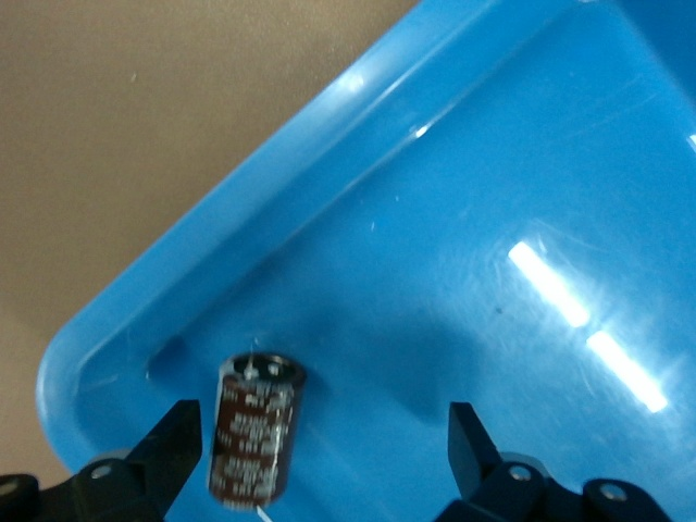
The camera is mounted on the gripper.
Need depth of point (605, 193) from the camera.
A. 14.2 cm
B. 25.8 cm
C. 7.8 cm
A
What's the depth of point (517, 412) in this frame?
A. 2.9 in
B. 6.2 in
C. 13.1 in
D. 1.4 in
B
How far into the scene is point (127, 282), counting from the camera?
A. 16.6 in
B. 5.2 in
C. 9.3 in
B
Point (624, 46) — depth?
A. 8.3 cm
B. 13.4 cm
B
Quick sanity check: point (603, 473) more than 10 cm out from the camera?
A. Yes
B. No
A
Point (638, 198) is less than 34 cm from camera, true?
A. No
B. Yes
B
